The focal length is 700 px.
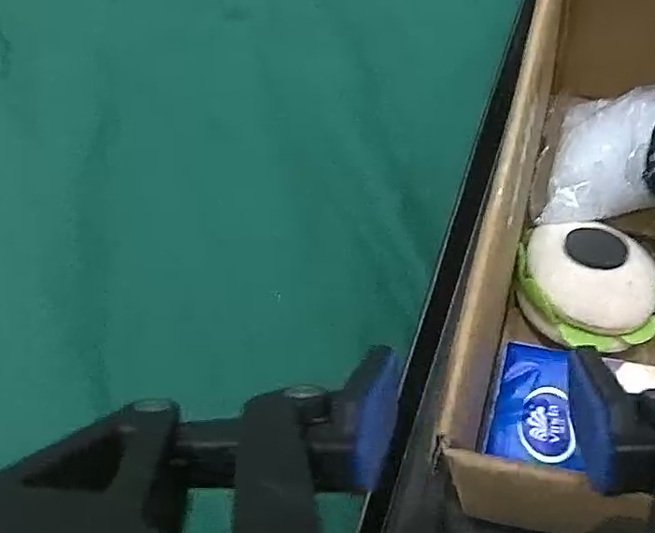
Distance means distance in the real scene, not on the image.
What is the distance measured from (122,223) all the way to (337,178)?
0.11m

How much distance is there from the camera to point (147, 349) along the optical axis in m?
0.30

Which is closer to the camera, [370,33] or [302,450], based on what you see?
[302,450]

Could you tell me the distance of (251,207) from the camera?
0.32 meters

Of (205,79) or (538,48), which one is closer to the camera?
(538,48)

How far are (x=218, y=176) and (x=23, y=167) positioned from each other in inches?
4.89

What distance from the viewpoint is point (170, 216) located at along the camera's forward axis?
1.074ft

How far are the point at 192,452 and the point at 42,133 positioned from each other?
1.073 ft

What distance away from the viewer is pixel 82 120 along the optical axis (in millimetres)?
370

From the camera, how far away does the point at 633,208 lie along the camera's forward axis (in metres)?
0.24

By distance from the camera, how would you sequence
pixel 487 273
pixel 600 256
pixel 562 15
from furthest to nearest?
1. pixel 562 15
2. pixel 600 256
3. pixel 487 273

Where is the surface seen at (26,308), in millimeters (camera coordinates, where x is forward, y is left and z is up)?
(323, 150, -23)

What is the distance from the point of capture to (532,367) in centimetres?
22.0

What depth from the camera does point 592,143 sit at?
0.24 m

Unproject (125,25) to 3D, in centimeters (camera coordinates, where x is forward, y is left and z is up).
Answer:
(39.9, 12.9, 14.2)

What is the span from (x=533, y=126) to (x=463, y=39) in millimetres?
148

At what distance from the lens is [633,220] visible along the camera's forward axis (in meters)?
0.26

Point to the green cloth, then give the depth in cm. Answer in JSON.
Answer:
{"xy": [121, 135], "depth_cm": 35.8}
